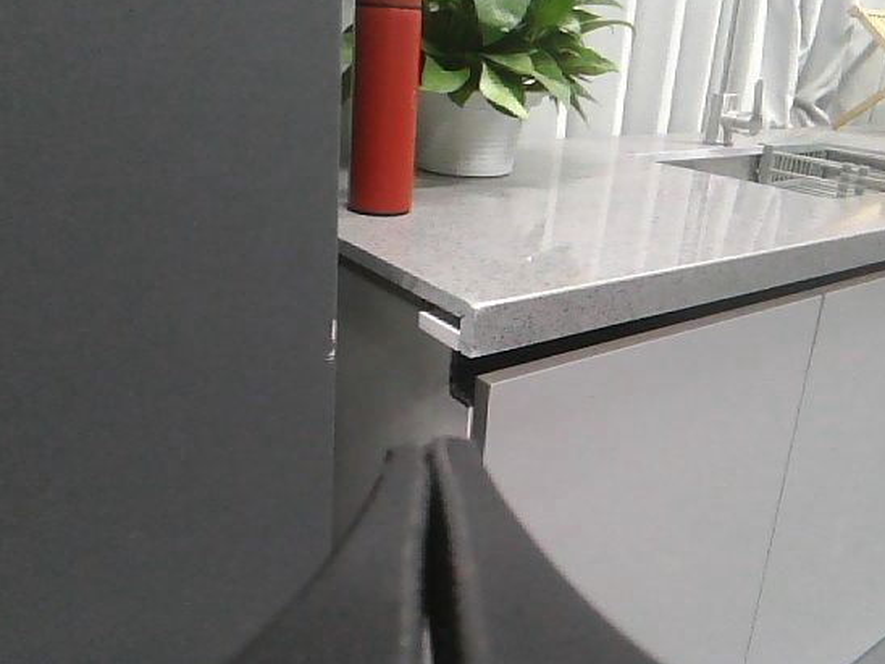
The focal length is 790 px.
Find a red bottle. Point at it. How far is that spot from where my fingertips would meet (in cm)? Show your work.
Where the fingertips would meet: at (437, 490), depth ~ 11.7 cm
Red bottle: at (388, 0), depth ~ 74.9 cm
Ahead = object depth - fingertip depth = 74.9 - 11.7 = 63.2 cm
Right of the fingertips ~ -4.3 cm
Down from the fingertips ~ -29.1 cm
Total distance = sqrt(ahead**2 + right**2 + down**2) = sqrt(63.2**2 + (-4.3)**2 + (-29.1)**2) = 69.7 cm
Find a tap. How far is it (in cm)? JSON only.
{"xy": [725, 118], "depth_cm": 156.8}
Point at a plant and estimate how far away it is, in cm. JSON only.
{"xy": [507, 21], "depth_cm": 92.0}
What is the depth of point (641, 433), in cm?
75.6
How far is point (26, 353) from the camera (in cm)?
37.8
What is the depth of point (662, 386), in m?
0.75
